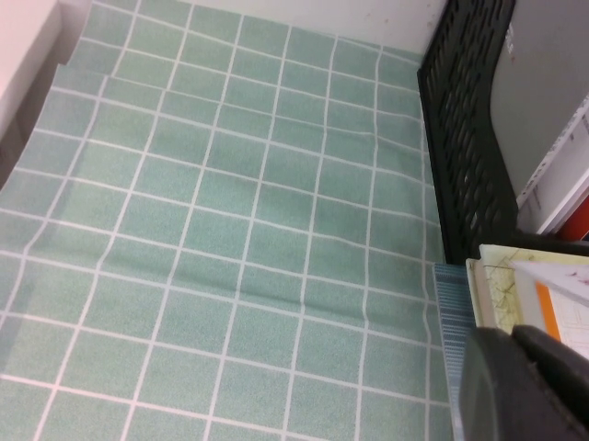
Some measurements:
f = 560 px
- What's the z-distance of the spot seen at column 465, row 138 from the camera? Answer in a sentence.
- The scene depth at the spot seen at column 465, row 138 is 46.8 cm.
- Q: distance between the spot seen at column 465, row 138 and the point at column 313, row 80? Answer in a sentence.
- The spot seen at column 465, row 138 and the point at column 313, row 80 sit about 17.2 cm from each other.
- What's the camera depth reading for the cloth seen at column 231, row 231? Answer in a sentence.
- In this image, the depth of the cloth seen at column 231, row 231 is roughly 44.2 cm.
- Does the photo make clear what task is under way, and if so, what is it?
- No clear task is visible
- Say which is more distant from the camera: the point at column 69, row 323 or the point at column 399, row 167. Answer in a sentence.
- Out of the point at column 69, row 323 and the point at column 399, row 167, the one further from the camera is the point at column 399, row 167.
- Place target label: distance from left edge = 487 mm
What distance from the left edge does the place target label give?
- 487 mm
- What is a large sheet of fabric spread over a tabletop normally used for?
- Covering and protecting the table
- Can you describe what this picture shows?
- A green cloth with a white grid pattern covers a flat surface, with a black perforated object and some books or papers along the right side and a dark gripper part at the lower right.
